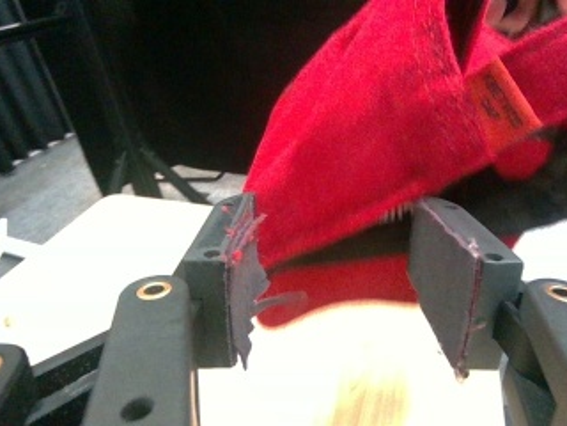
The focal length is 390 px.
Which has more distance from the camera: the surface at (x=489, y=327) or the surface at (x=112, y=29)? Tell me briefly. The surface at (x=112, y=29) is the farther one.
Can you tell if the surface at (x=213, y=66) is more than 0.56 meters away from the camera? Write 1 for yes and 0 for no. 1
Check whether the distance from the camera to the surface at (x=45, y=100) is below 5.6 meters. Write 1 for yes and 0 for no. 1
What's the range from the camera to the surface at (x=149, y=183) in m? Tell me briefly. It's roughly 1.65 meters from the lens.
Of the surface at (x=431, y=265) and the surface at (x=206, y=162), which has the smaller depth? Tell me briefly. The surface at (x=431, y=265), by the look of it.
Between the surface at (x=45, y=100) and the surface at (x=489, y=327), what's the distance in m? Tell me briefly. About 2.69 meters.
